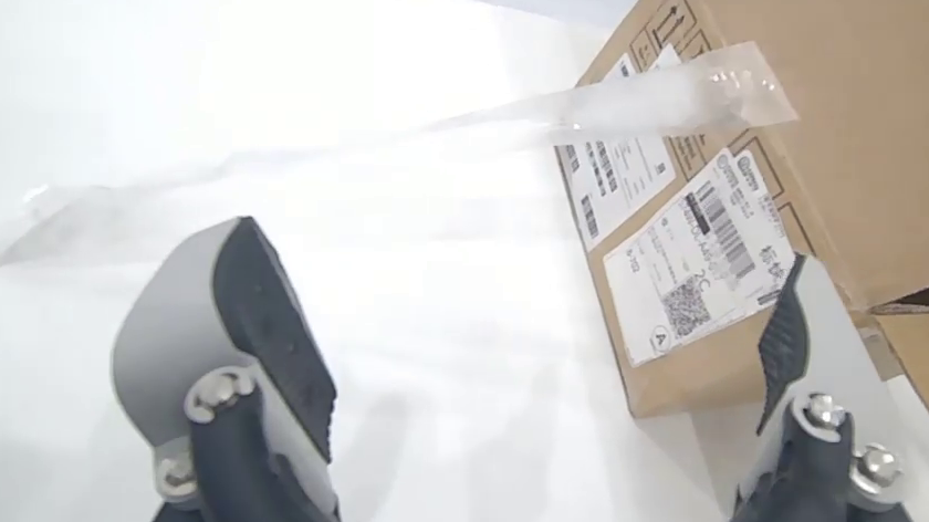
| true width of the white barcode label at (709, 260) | 81 mm. |
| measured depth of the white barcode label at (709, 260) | 303 mm. |
